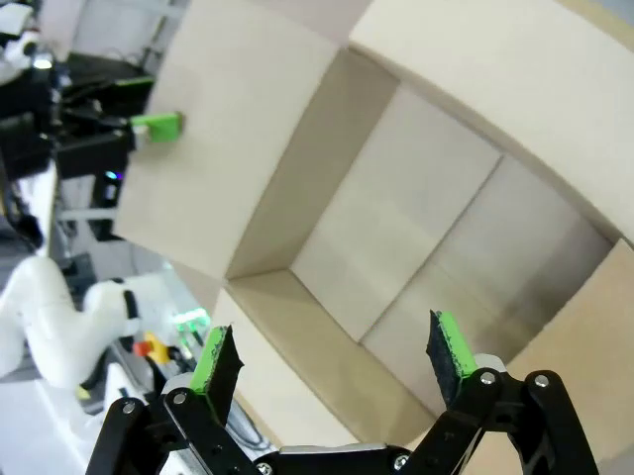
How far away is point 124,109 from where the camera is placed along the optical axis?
0.307 m

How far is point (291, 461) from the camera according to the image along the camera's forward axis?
0.076m

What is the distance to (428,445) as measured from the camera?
7.3cm

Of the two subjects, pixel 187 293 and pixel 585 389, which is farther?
pixel 187 293

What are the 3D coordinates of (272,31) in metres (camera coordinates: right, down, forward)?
(-0.034, -0.165, 0.242)

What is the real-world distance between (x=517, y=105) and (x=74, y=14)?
1.487m

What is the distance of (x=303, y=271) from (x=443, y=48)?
0.936 feet

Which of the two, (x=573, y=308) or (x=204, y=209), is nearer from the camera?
(x=573, y=308)

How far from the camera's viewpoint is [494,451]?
208mm

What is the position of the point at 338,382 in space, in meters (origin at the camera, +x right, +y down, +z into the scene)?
(0.019, 0.128, 0.322)

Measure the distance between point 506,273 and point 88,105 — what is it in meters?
0.394

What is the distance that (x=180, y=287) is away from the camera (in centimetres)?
70.4

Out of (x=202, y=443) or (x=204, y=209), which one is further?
(x=204, y=209)

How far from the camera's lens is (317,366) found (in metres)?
0.324

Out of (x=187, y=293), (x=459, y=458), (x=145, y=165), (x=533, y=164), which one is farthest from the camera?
(x=187, y=293)

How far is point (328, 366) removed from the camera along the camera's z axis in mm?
333

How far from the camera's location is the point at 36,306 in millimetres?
473

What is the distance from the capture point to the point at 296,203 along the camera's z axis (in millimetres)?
354

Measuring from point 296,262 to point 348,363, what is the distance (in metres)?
0.135

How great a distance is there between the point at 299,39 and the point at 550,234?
0.856 ft

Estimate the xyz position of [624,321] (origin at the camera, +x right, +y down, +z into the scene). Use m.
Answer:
(0.183, 0.045, 0.156)

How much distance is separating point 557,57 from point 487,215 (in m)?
0.158

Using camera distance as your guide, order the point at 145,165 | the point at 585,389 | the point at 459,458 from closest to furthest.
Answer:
the point at 459,458 → the point at 585,389 → the point at 145,165
